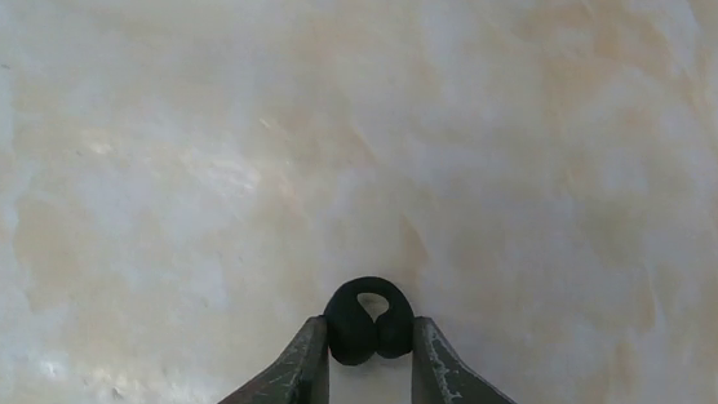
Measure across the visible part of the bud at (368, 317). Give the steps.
True span ≈ 2.1 cm
Endpoints: (361, 278), (375, 354)
Span in pixels = sqrt((375 - 361)^2 + (354 - 278)^2) = 77 px
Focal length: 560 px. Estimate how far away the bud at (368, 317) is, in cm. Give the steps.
Distance from the camera = focal length * true span / span in pixels = 560 * 2.1 / 77 = 15.3 cm
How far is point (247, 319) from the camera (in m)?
0.157
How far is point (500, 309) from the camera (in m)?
0.160
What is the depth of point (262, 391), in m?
0.093
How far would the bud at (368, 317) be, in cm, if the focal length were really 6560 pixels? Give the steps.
Distance from the camera = focal length * true span / span in pixels = 6560 * 2.1 / 77 = 178.9 cm
